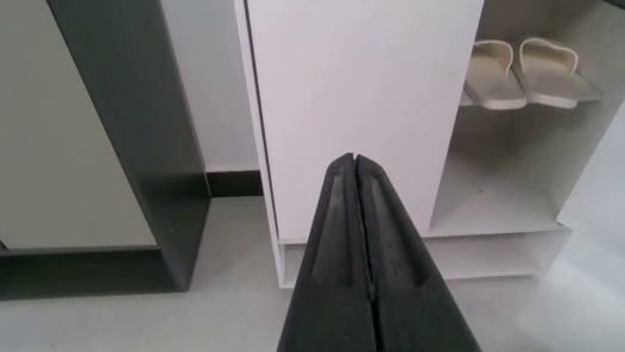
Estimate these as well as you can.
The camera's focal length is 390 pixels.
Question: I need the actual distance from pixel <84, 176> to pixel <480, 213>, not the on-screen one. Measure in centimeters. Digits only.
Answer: 47.6

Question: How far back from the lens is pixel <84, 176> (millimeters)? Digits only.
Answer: 408

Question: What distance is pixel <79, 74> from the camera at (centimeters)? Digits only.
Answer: 33.7

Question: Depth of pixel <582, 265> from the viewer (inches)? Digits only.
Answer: 22.5

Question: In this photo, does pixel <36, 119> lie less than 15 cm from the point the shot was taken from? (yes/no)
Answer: no

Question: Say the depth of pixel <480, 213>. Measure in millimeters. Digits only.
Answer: 513

